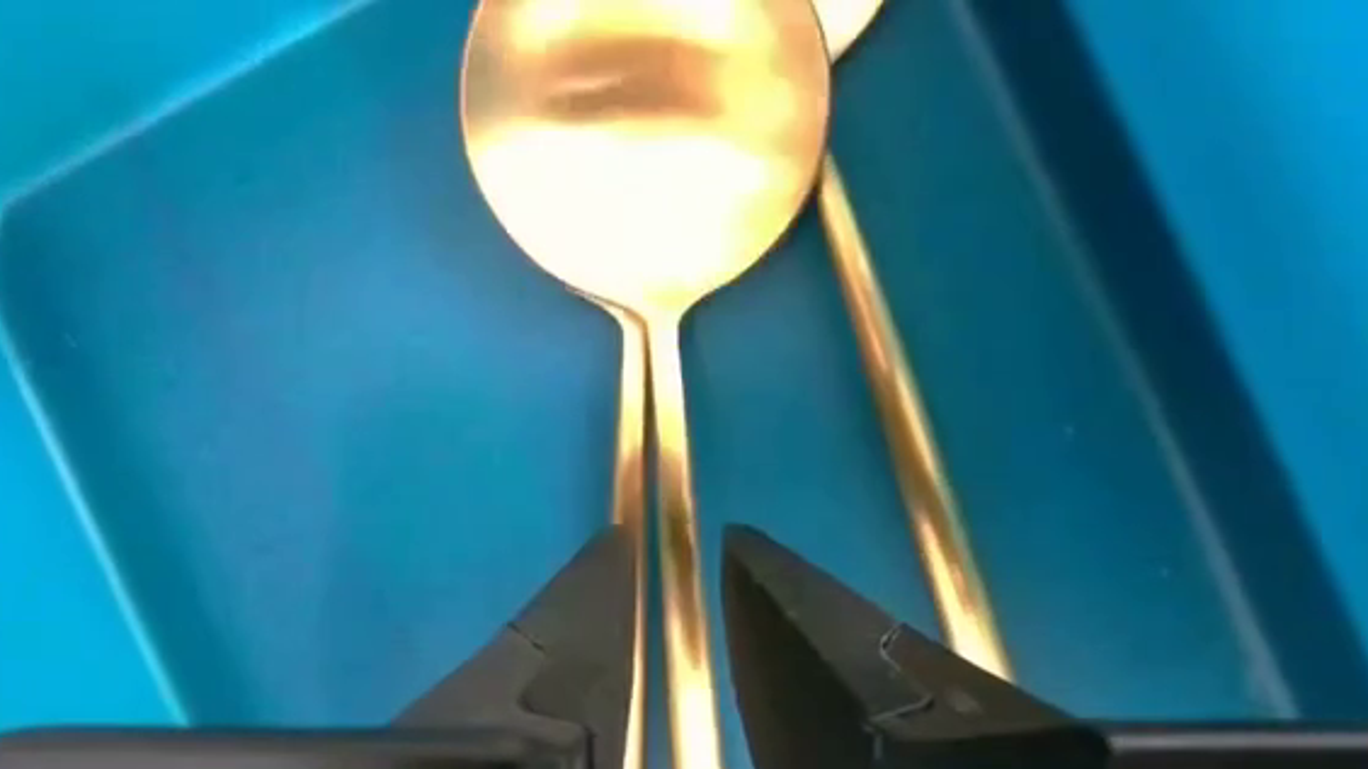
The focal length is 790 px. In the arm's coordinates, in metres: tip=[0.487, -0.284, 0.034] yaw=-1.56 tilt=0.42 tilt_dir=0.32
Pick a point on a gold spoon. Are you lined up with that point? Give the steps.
Gold spoon: at (641, 100)
Where the gripper would land: (697, 551)
Gap right in the picture ≈ -0.007 m
Gap up in the picture ≈ 0.065 m
Picture right, in the arm's axes = (cos(yaw), sin(yaw)) = (cos(-1.56), sin(-1.56)) = (0.011, -1.000)
Picture up, in the arm's axes = (-sin(yaw), cos(yaw)) = (1.000, 0.011)
Move = gap right × picture right + gap up × picture up = -0.007 × (0.011, -1.000) + 0.065 × (1.000, 0.011) = (0.065, 0.008) m
New position = tip + move = (0.487, -0.284) + (0.065, 0.008) = (0.552, -0.276) m
Distance to move = √(0.065² + 0.008²) = 0.065 m
Lined up (within 0.02 m)? 0.065 ≥ 0.02, so no
